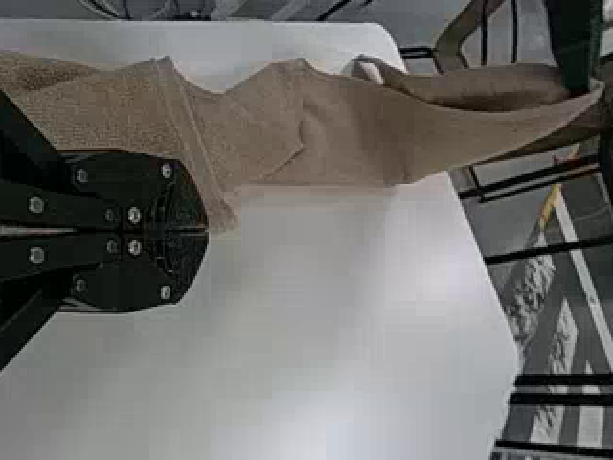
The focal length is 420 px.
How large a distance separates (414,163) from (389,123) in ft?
0.186

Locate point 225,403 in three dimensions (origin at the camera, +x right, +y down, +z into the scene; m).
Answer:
(-0.056, 0.120, 0.294)

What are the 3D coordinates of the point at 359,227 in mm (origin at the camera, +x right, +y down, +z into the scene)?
(58, -3, 449)

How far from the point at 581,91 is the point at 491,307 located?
413 mm

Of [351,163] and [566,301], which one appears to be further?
[566,301]

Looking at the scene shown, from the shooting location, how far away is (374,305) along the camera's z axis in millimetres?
436

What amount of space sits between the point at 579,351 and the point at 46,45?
477.7 cm

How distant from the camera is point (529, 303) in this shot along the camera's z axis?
3.153 metres

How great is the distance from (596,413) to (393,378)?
4.594 m

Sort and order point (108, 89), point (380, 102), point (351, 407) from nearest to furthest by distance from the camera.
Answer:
point (108, 89) → point (351, 407) → point (380, 102)

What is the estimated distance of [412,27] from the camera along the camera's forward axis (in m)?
2.543

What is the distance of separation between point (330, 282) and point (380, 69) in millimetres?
265

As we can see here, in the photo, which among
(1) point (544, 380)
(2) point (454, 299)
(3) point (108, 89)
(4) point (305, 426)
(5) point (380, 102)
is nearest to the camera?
(3) point (108, 89)

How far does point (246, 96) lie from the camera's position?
0.361 m

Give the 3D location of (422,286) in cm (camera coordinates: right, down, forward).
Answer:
(14.6, 7.1, 51.1)

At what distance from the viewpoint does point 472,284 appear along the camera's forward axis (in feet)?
2.013

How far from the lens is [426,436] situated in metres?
0.446

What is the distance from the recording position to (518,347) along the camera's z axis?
2771 mm

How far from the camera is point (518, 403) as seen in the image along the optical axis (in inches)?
80.07

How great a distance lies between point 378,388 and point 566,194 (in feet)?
18.423

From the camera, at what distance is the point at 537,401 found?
6.485ft

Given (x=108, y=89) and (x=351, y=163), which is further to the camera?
(x=351, y=163)
